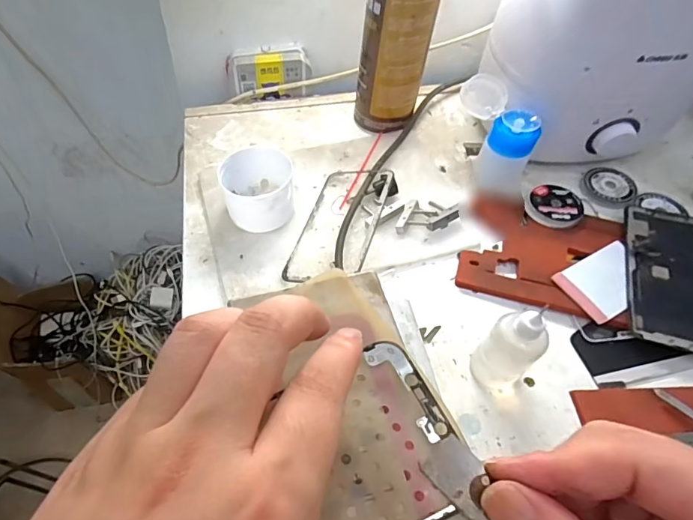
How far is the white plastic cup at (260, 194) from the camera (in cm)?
42.9
